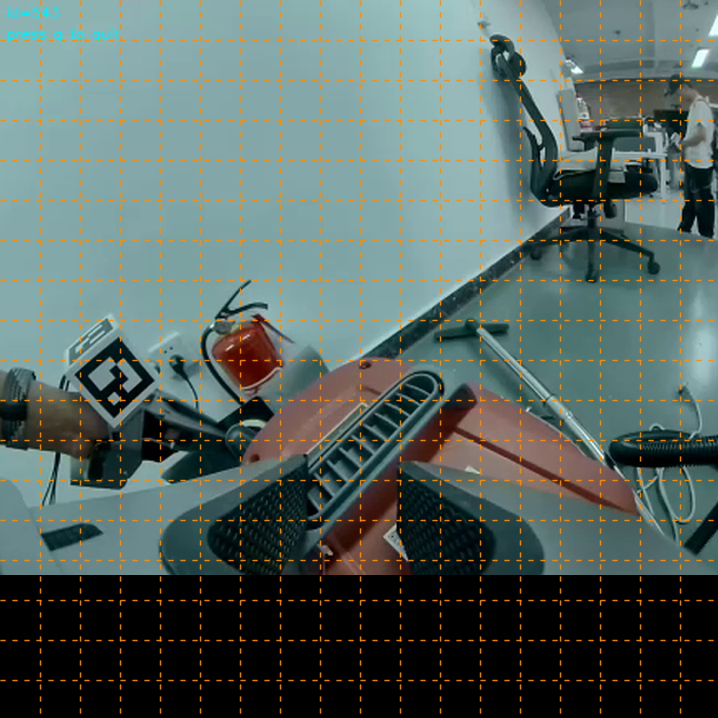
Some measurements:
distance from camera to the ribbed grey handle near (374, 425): 4.4 inches
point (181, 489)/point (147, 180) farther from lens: point (147, 180)
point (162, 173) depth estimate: 17.8 inches
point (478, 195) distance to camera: 39.9 inches
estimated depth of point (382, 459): 3.8 inches
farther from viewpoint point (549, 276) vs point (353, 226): point (549, 276)
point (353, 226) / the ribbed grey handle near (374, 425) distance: 25.9 inches
